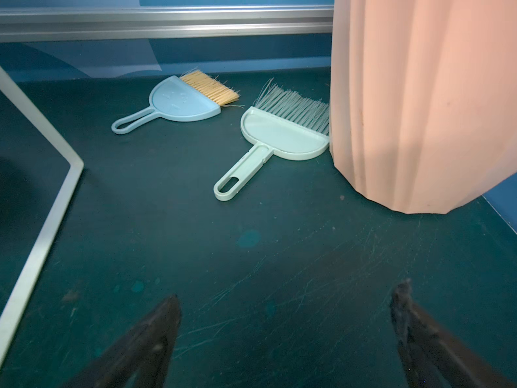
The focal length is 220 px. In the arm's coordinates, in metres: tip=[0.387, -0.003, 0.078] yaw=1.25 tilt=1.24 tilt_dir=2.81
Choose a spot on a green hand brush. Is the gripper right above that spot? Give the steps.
Green hand brush: at (283, 136)
Spot straight below the gripper: (279, 347)
Gap right in the picture ≈ 0.001 m
Gap up in the picture ≈ 0.194 m
Picture right, in the arm's axes = (cos(yaw), sin(yaw)) = (cos(1.25), sin(1.25)) = (0.315, 0.949)
Picture up, in the arm's axes = (-sin(yaw), cos(yaw)) = (-0.949, 0.315)
Move = gap right · picture right + gap up · picture up = 0.001 · (0.315, 0.949) + 0.194 · (-0.949, 0.315) = (-0.184, 0.062) m
New position = tip + move = (0.387, -0.003) + (-0.184, 0.062) = (0.203, 0.059) m
Distance to move = √((-0.184)² + 0.062²) = 0.194 m
Lined up (within 0.02 m)? 0.194 ≥ 0.02, so no
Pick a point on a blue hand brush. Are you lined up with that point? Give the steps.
Blue hand brush: at (183, 101)
Spot straight below the gripper: (279, 347)
Gap right in the picture ≈ -0.139 m
Gap up in the picture ≈ 0.258 m
Picture right, in the arm's axes = (cos(yaw), sin(yaw)) = (cos(1.25), sin(1.25)) = (0.315, 0.949)
Picture up, in the arm's axes = (-sin(yaw), cos(yaw)) = (-0.949, 0.315)
Move = gap right · picture right + gap up · picture up = -0.139 · (0.315, 0.949) + 0.258 · (-0.949, 0.315) = (-0.289, -0.051) m
New position = tip + move = (0.387, -0.003) + (-0.289, -0.051) = (0.098, -0.054) m
Distance to move = √((-0.289)² + (-0.051)²) = 0.293 m
Lined up (within 0.02 m)? 0.293 ≥ 0.02, so no
